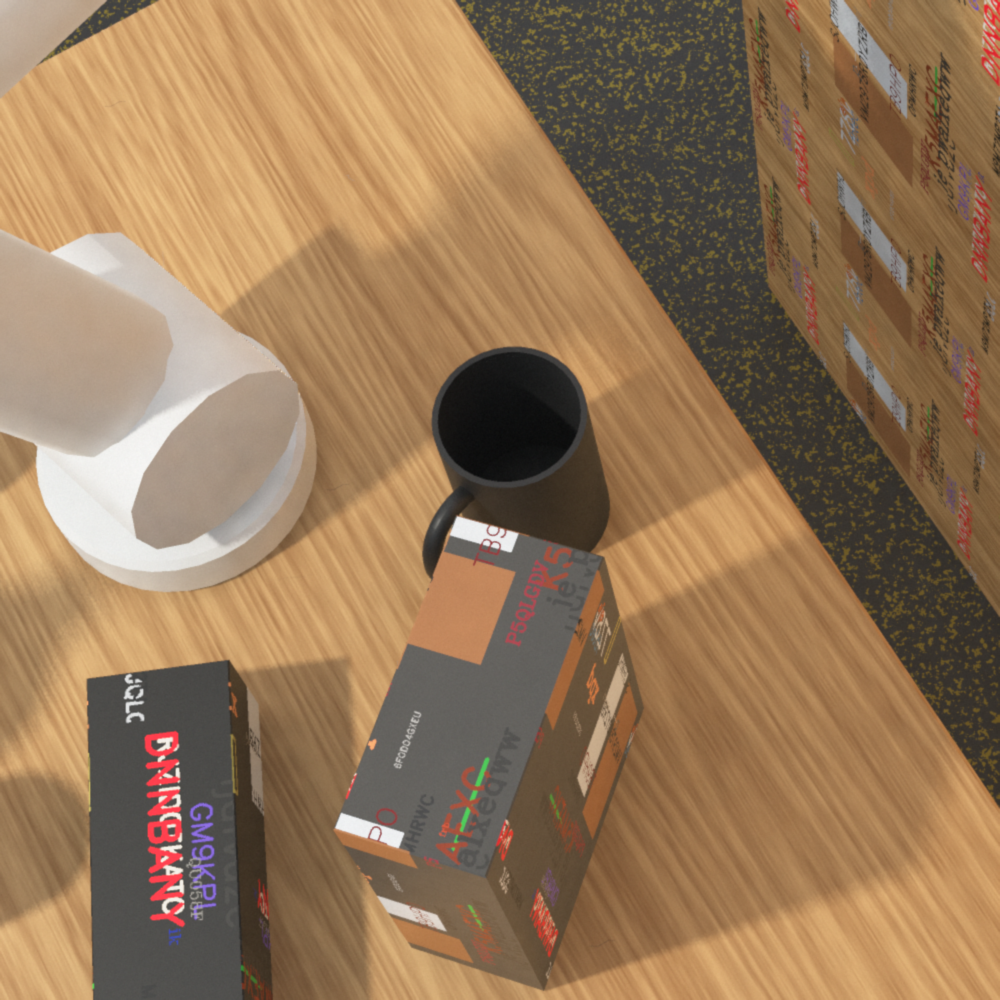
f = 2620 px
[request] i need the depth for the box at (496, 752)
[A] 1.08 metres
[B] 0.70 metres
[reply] A
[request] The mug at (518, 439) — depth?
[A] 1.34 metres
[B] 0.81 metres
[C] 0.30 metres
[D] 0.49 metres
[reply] A
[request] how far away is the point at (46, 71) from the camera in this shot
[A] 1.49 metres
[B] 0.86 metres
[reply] A
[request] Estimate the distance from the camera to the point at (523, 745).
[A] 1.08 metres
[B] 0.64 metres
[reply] A
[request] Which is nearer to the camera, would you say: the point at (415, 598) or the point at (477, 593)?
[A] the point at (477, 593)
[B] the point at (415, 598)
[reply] A
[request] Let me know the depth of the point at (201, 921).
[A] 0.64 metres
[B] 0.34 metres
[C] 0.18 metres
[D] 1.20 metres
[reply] D
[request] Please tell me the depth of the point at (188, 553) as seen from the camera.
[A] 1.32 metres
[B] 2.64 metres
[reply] A
